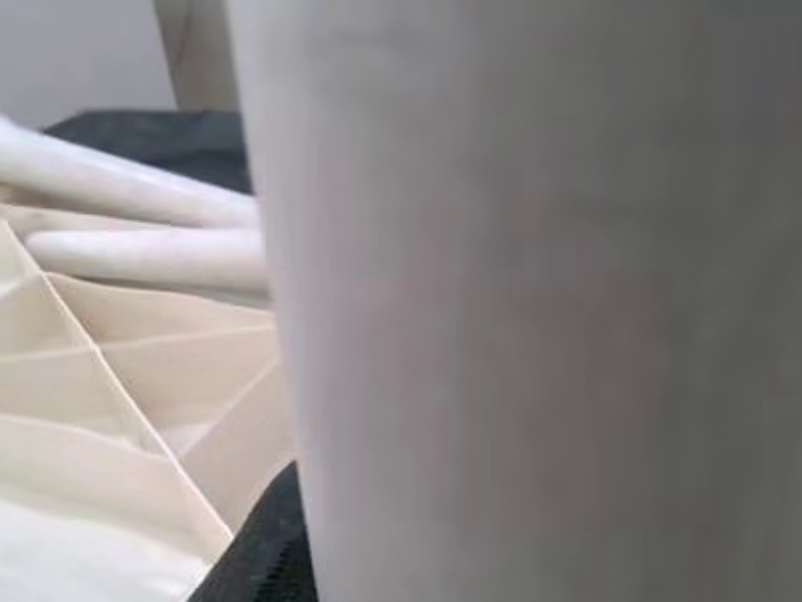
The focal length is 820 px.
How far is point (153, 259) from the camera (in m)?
0.388
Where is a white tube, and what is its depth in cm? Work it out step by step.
Location: (167, 201)
Edges: (83, 207), (101, 153)
Size in pixels = √((101 - 83)² + (207 - 153)²) = 57 px
Physical size ≈ 3.0 cm
Depth = focal length · physical size / size in pixels = 820 · 3.0 / 57 = 43.2 cm
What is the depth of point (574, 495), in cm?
5.6
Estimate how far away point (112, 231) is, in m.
0.405
